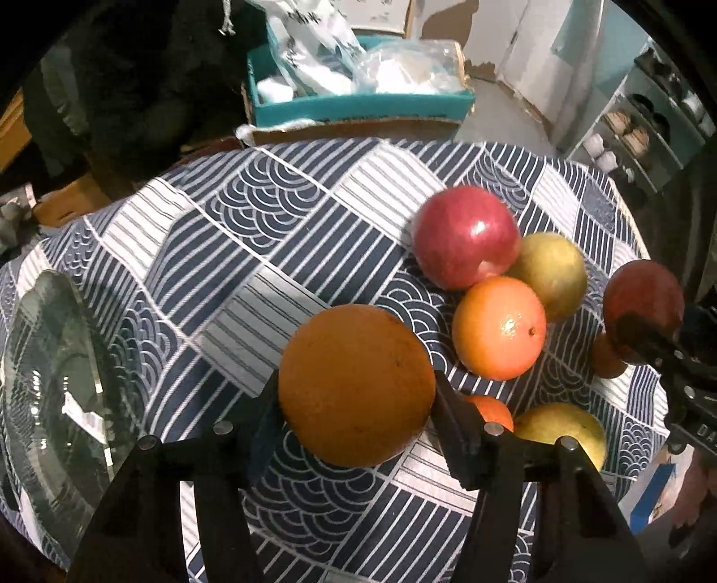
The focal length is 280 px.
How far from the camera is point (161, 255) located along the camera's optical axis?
0.158 m

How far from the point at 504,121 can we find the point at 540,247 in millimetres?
1277

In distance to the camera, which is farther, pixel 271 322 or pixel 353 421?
pixel 271 322

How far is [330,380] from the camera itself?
0.082 m

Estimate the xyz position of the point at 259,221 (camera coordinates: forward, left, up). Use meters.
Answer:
(0.183, 0.070, 0.058)

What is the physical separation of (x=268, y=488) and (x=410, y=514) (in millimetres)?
90

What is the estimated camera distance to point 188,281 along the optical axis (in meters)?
0.154

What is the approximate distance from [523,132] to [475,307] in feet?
4.474

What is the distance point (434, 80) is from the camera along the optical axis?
1.072ft

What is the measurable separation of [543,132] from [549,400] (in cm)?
153.1

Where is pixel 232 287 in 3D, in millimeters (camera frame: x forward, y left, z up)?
(162, 79, 9)

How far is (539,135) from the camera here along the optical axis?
97.4 centimetres

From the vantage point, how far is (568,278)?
0.149 metres

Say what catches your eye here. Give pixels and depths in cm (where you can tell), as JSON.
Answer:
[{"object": "clear glass plate", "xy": [49, 381]}, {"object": "dull orange", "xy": [356, 384], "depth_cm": 8.1}]

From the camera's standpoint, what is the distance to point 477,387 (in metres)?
0.175

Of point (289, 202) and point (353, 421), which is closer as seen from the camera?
point (353, 421)

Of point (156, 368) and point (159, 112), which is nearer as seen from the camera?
point (156, 368)

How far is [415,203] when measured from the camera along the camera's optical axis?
210mm
